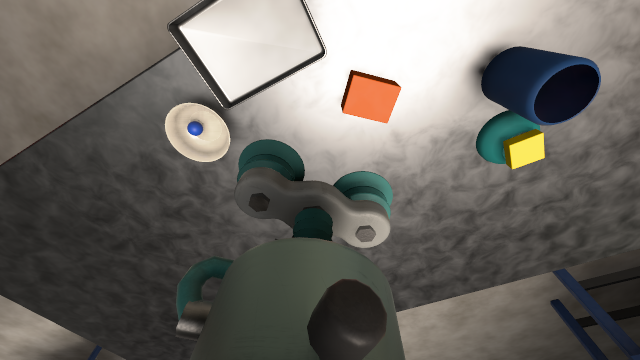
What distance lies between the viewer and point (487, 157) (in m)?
0.57

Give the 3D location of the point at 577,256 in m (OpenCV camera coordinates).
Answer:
(0.762, 0.226, 0.775)

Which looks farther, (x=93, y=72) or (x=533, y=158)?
(x=93, y=72)

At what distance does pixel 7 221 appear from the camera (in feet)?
2.30

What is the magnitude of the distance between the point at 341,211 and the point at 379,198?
0.82 inches

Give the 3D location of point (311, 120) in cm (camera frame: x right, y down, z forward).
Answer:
(-1.8, -12.4, 54.8)

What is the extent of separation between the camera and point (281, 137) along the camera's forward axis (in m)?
0.57

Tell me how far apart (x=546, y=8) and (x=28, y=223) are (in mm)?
1263

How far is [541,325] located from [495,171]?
3.02 m

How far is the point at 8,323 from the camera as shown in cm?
257.1

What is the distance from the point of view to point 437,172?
0.62 meters

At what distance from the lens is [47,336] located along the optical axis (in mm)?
2706

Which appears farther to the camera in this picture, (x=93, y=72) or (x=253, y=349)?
(x=93, y=72)

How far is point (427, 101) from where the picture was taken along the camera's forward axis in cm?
52.7

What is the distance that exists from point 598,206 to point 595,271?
2224 millimetres

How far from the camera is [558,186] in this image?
63.9 cm

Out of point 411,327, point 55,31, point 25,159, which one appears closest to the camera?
point 25,159

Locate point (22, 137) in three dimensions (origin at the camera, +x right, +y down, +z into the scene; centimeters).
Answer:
(-170.1, -24.3, 149.8)

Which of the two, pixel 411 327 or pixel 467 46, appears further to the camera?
pixel 411 327

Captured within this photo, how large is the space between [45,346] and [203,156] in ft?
13.06

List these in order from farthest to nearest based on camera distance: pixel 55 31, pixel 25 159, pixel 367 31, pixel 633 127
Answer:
pixel 55 31 → pixel 25 159 → pixel 633 127 → pixel 367 31

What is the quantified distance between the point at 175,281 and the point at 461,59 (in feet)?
3.20

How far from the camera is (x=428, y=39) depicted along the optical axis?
1.531ft
